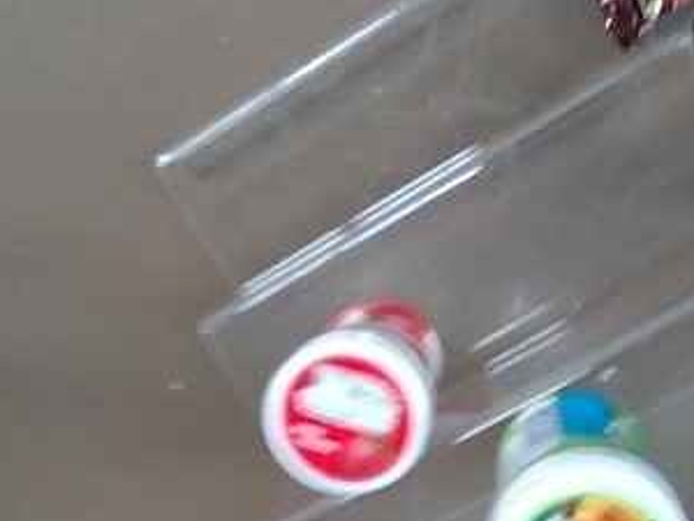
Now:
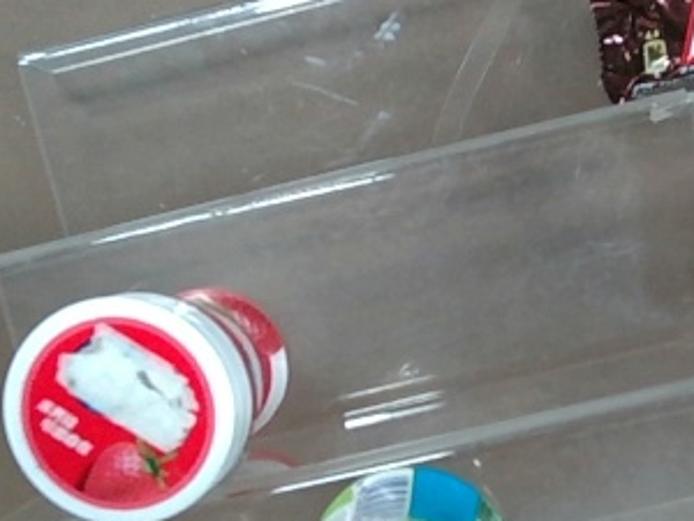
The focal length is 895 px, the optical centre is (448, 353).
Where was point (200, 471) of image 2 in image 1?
[412, 439]
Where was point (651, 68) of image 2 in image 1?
[648, 10]
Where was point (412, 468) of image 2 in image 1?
[555, 396]
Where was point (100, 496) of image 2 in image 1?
[353, 475]
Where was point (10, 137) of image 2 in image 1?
[165, 221]
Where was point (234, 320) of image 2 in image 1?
[395, 323]
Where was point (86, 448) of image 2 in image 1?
[333, 448]
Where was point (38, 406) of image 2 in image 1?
[291, 430]
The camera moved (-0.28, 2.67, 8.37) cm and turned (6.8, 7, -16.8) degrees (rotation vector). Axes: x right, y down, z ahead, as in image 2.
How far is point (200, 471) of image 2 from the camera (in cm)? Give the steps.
Same point in image 1: (412, 439)
Lens distortion: small
With the camera's turn undone = (412, 439) rotated by (-6.8, -7, 16.8) degrees = (261, 518)
Disparity in x = 261 − 200 = 61 px
Pixels from centre = 261 − 448 = -187 px
Depth = (focal length × move right − pixels from centre × move ahead) ÷ disparity = (895 × (-0.28) − (-187) × 8.37) ÷ 61 = (-250.6 − (-1565.19)) ÷ 61 = 1314.59 ÷ 61 = 21.6 cm
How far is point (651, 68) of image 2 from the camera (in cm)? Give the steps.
Same point in image 1: (648, 10)
Lens distortion: small
With the camera's turn undone = (648, 10) rotated by (-6.8, -7, 16.8) degrees = (602, 184)
Disparity in y = 184 − 68 = 116 px
Pixels from centre = 184 − 353 = -169 px
Depth = (focal length × move down − pixels from centre × move ahead) ÷ disparity = (895 × 2.67 − (-169) × 8.37) ÷ 116 = (2389.65 − (-1414.53)) ÷ 116 = 3804.18 ÷ 116 = 32.8 cm
